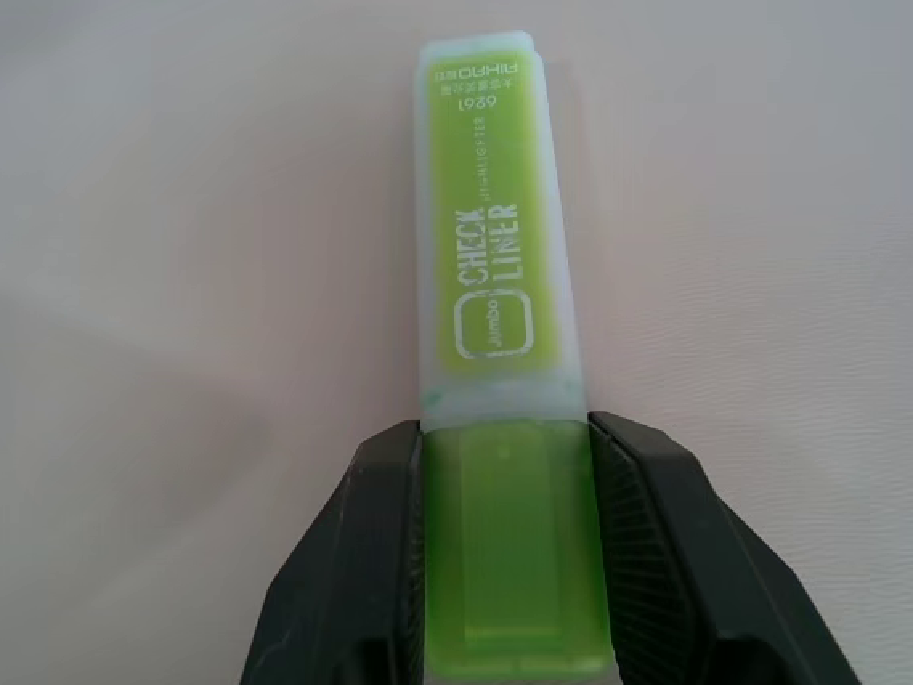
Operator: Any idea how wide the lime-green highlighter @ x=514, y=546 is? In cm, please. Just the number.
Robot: 2.3
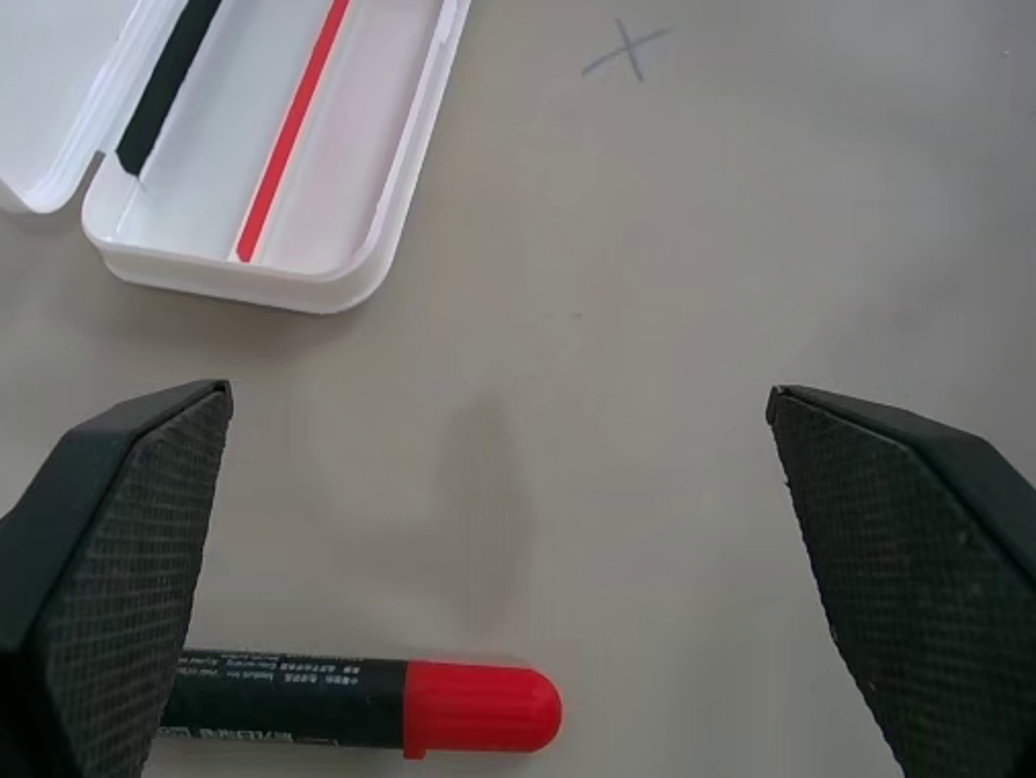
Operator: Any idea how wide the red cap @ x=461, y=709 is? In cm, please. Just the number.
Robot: 1.6
